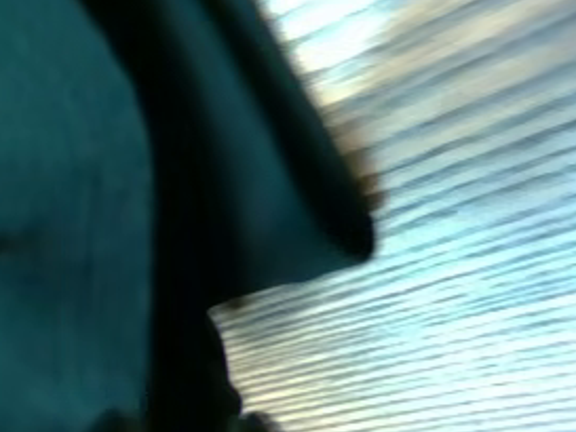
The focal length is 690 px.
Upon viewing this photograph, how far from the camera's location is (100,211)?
157 millimetres

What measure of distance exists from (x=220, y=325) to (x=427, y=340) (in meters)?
0.050

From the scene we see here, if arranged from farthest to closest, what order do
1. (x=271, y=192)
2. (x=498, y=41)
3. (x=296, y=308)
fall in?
(x=296, y=308) → (x=271, y=192) → (x=498, y=41)

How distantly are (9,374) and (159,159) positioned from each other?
10.0 cm

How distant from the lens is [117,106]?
0.140 meters

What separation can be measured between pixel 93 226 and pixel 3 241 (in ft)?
0.101

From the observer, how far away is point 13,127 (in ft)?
0.490

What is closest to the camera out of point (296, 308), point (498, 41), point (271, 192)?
point (498, 41)

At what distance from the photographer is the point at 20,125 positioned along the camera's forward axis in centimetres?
14.9

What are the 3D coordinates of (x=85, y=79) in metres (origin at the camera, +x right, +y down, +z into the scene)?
(-0.043, -0.029, 0.139)

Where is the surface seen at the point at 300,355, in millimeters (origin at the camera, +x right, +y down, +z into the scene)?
(2, 34, 172)

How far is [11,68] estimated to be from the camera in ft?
0.463

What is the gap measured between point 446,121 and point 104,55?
67 mm

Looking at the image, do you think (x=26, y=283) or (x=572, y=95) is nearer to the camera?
(x=572, y=95)

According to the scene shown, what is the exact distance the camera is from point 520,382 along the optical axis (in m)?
0.158

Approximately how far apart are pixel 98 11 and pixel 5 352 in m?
0.115

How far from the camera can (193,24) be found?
126mm

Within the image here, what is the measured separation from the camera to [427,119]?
0.129 m

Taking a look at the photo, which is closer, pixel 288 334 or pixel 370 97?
pixel 370 97

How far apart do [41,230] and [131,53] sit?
0.190ft

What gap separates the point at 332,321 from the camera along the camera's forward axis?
0.535 ft

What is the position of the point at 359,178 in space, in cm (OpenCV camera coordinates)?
(1.4, -0.8, 14.0)

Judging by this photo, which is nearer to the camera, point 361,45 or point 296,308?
point 361,45
